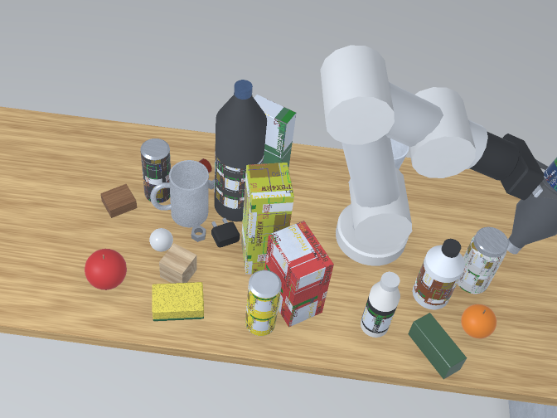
Operator: distance from camera to the bottle located at 380,305?
[A] 0.59 m
[B] 2.73 m
[C] 0.27 m
[D] 1.27 m
Robot: D
Operator: Estimate the camera's range to point 339,177.
[A] 2.72 m
[B] 1.57 m
Robot: B
Operator: Given point 308,387 and the can located at 156,167, return the one farther from the camera.
[A] the can located at 156,167
[B] point 308,387
Robot: B
